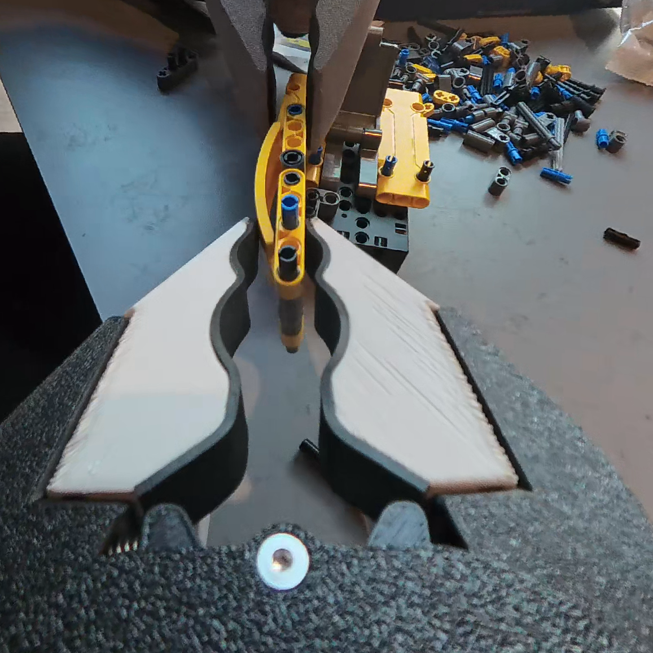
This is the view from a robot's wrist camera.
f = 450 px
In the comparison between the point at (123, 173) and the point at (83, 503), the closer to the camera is the point at (83, 503).
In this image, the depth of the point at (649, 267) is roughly 24.1 cm.
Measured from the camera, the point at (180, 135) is 23.1 cm away.
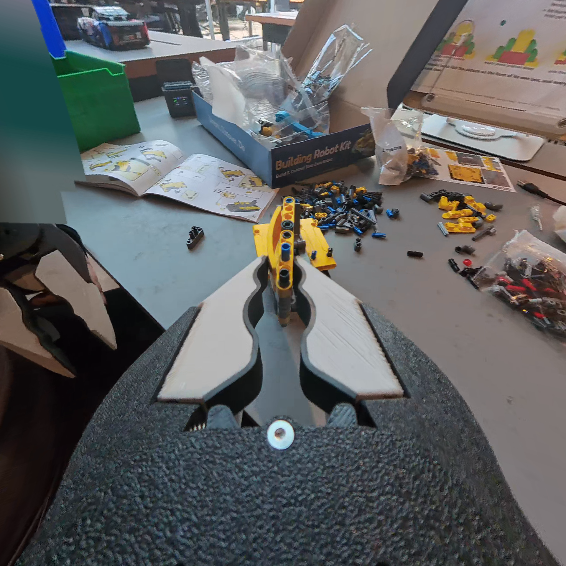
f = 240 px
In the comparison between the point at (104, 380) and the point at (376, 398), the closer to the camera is the point at (376, 398).
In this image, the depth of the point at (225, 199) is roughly 34.0 cm.
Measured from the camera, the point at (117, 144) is 45.5 cm away.
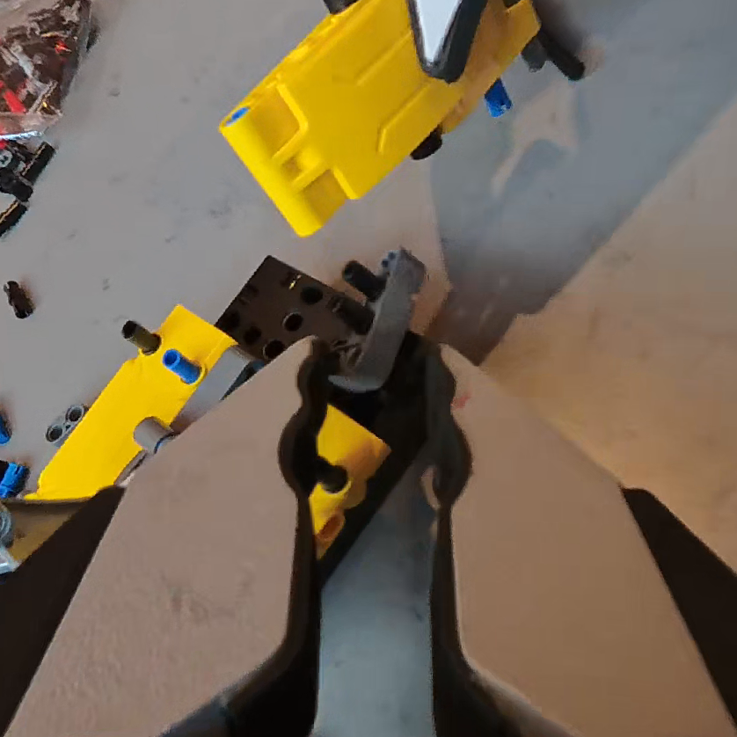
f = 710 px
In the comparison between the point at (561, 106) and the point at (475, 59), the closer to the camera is the point at (475, 59).
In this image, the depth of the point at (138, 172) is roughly 26.0 cm.
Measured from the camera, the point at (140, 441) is 15.5 cm away.
